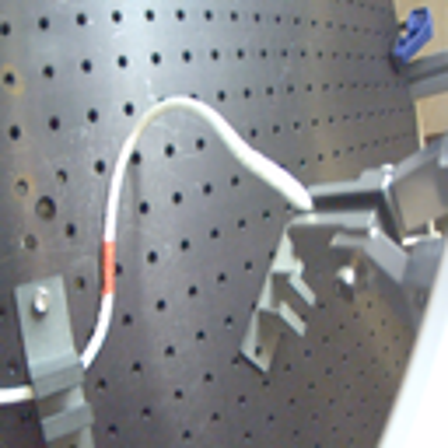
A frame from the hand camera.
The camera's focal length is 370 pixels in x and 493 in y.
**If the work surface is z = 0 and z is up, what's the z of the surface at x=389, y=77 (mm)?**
around 0 millimeters

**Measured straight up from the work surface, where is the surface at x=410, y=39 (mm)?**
around 21 millimeters

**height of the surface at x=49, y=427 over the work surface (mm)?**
around 34 millimeters

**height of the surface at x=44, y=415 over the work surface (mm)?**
around 28 millimeters

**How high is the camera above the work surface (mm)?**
around 223 millimeters

